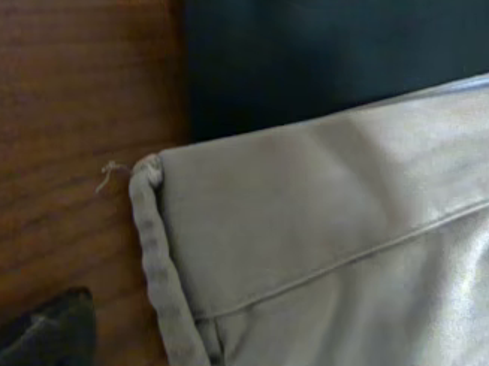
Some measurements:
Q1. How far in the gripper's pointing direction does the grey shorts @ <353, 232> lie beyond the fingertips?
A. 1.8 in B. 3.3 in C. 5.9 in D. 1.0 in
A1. D.

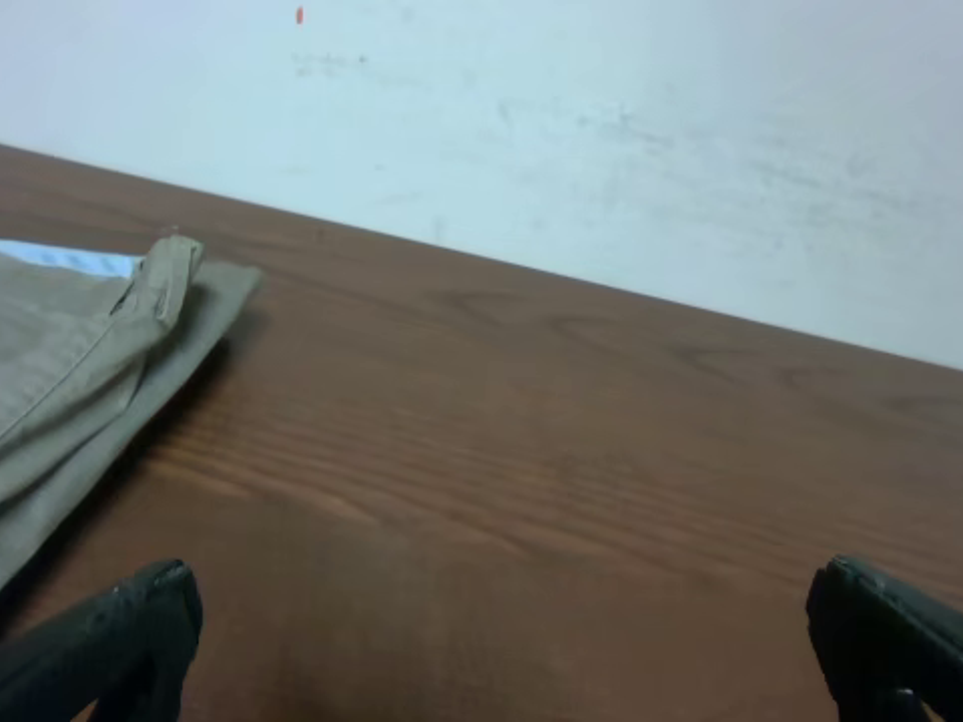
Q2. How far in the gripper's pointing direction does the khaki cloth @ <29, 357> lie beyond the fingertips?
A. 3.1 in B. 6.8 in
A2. B.

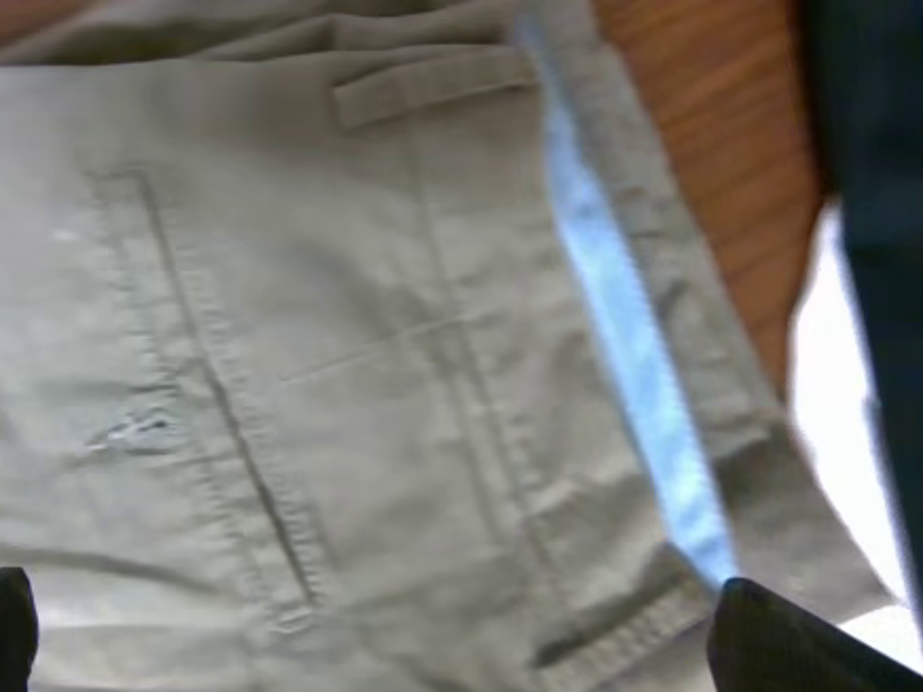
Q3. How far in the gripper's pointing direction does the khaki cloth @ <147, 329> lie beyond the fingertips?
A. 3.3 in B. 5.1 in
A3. B.

